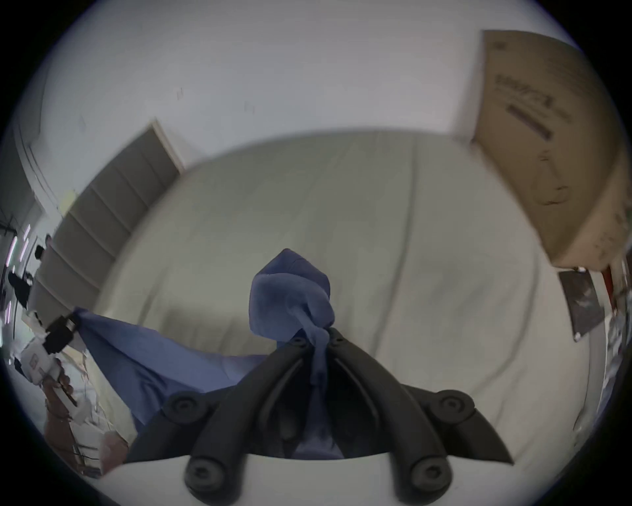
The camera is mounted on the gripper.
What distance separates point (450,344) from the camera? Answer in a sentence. The camera is 18.5 cm from point (450,344).
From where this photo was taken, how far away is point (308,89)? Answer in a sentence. It's about 52.0 cm away.
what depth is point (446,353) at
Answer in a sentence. It's roughly 18.0 cm from the lens.
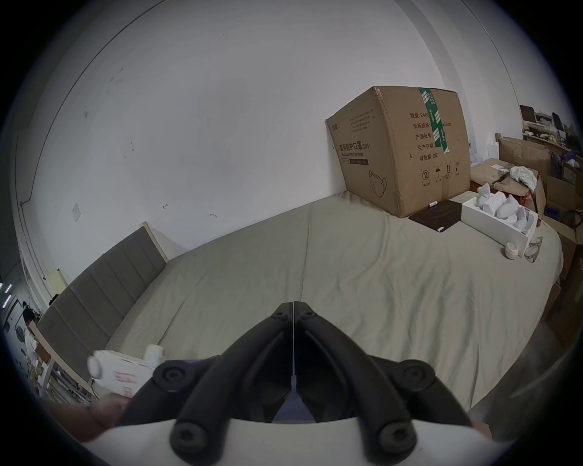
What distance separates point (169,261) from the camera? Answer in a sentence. The camera is 114.0 cm from point (169,261).
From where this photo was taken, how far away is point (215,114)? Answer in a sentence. It's about 86.4 cm away.
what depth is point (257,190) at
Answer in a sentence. It's roughly 109.2 cm from the lens.
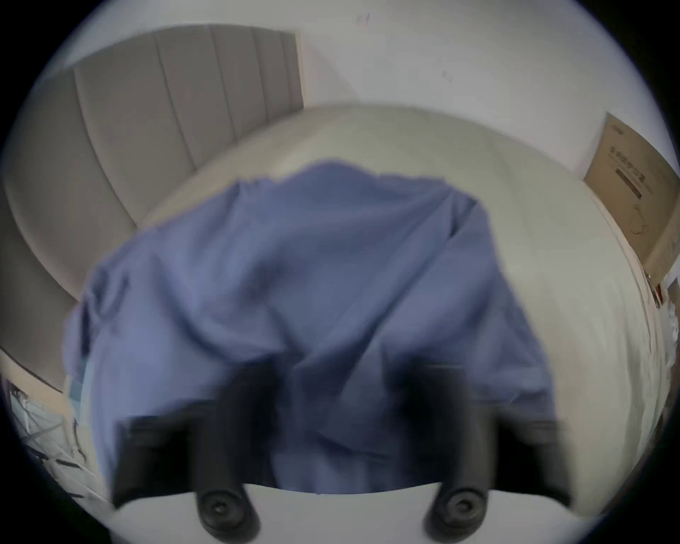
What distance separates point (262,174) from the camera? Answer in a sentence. The camera is 22.7 cm from point (262,174).
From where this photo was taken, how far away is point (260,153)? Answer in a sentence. It's about 29.2 cm away.
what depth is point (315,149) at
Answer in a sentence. It's roughly 25.6 cm from the lens.
